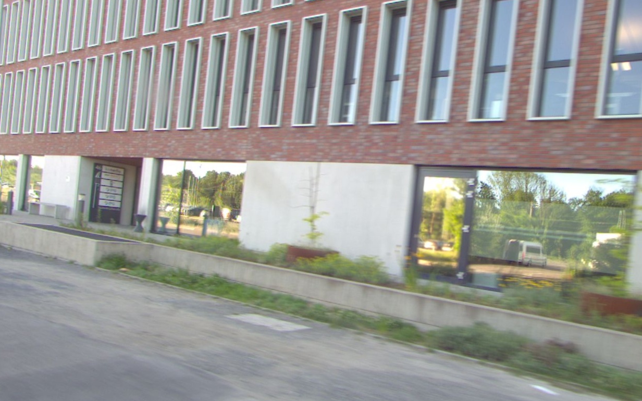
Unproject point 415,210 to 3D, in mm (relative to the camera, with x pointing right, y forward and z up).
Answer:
(2276, 12144, -216)

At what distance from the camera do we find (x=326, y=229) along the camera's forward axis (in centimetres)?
1367

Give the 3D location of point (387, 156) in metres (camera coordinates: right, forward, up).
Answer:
(1.65, 12.64, 1.04)

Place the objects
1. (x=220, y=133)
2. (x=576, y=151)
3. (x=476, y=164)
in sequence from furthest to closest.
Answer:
(x=220, y=133), (x=476, y=164), (x=576, y=151)

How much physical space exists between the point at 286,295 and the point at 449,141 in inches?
195

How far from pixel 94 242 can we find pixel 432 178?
8098mm

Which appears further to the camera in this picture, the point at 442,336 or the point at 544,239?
the point at 544,239

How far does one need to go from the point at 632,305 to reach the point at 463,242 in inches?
181

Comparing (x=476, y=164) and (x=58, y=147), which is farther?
(x=58, y=147)

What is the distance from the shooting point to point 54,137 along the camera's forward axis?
24.5 metres

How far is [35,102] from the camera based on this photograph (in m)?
26.0

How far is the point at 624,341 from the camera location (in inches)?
243

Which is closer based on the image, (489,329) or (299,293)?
(489,329)

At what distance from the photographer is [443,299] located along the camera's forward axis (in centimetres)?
861

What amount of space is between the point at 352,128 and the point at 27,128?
64.1ft

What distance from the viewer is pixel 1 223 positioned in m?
19.1

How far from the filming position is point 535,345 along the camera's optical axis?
6.79 m

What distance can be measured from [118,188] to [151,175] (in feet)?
17.6

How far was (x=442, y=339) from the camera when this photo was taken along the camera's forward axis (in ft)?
23.0

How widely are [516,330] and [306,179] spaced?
824 cm

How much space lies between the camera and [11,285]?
9346 mm

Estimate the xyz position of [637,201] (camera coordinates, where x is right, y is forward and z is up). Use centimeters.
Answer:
(575, 877, 0)

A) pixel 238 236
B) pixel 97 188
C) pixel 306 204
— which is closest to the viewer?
pixel 306 204
